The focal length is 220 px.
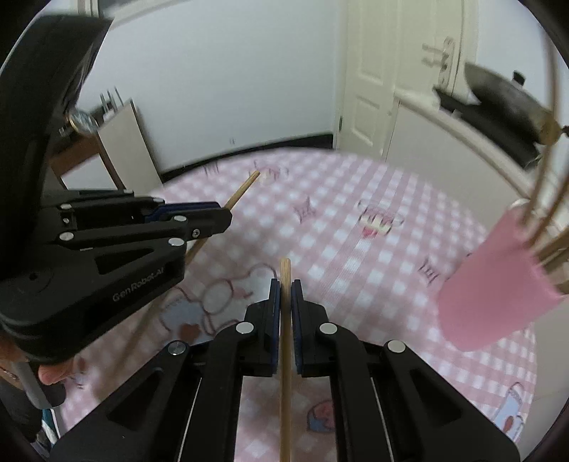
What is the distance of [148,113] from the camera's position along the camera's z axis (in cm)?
106.2

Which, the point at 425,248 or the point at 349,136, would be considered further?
the point at 349,136

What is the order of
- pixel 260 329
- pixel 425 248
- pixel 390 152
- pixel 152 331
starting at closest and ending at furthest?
pixel 260 329 → pixel 152 331 → pixel 425 248 → pixel 390 152

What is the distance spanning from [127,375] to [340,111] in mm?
1722

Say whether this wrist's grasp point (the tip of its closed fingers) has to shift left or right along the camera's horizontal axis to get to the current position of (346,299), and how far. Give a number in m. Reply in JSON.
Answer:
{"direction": "right", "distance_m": 0.049}

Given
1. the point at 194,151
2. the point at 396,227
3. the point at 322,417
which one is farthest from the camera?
the point at 194,151

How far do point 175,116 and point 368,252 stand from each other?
57.14 inches

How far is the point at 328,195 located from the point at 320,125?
1532 mm

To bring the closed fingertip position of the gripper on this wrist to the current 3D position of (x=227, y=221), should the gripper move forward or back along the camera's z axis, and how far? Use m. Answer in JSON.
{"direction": "forward", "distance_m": 0.020}

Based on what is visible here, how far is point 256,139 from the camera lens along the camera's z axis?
1484 millimetres

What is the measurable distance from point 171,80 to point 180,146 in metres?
0.483

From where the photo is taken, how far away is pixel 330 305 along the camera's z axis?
0.536 ft

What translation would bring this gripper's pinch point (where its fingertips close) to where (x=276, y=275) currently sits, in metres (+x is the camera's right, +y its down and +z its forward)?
(-0.007, 0.001, 0.054)

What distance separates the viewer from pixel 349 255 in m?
0.192

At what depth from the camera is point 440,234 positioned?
0.661ft

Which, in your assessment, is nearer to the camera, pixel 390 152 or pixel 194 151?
pixel 390 152

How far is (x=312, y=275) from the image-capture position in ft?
0.597

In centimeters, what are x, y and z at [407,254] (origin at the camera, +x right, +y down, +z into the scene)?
(12.0, 2.2, 18.9)

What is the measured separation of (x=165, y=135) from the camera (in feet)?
3.991

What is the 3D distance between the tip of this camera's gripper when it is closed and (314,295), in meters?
0.049

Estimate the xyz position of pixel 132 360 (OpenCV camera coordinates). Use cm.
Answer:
(-12.8, 10.9, 12.9)

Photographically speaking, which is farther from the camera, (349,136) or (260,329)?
(349,136)

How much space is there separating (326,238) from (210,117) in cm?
139.0

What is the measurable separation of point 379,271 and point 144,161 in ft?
4.502

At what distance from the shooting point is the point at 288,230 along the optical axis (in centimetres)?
21.5

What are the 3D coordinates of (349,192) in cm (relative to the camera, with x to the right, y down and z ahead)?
(7.7, -4.6, 24.8)

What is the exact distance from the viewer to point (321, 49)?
1073 millimetres
